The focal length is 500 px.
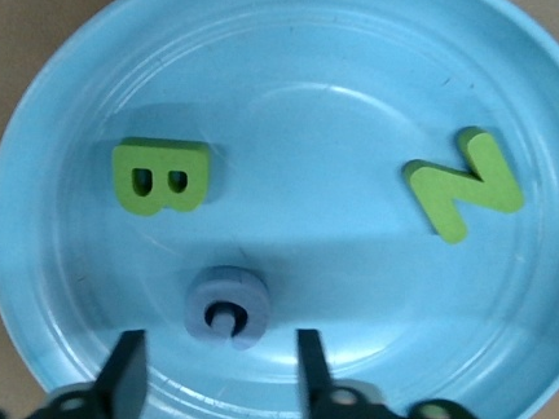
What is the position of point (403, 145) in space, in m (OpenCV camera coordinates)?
(0.040, -0.021, 0.164)

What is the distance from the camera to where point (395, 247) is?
0.587 ft

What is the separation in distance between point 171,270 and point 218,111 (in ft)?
0.20

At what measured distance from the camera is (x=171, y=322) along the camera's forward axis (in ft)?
0.62

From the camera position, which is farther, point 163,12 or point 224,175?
point 224,175

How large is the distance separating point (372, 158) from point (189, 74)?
2.55 inches

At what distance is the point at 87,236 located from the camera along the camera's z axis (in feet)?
0.55

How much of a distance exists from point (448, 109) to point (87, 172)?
117 mm

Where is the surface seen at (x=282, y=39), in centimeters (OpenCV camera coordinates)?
(0.1, -5.0, 14.5)

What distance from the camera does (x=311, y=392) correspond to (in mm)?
125

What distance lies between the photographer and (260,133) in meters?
0.16

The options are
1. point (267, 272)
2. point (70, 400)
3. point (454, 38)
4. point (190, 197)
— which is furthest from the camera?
point (267, 272)

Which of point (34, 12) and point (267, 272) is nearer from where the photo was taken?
point (34, 12)

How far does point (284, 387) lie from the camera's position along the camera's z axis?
201mm

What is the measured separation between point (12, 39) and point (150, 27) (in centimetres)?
5.1

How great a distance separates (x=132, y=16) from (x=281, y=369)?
0.14m

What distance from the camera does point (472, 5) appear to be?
130mm

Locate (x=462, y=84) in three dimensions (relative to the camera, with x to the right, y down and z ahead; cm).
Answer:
(5.5, -3.8, 15.2)

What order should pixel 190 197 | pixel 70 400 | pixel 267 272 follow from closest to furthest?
pixel 70 400
pixel 190 197
pixel 267 272

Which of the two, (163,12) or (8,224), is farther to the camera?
(8,224)

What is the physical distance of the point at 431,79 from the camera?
15.2cm

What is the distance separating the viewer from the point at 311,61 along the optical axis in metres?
0.15

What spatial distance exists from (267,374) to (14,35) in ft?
0.49
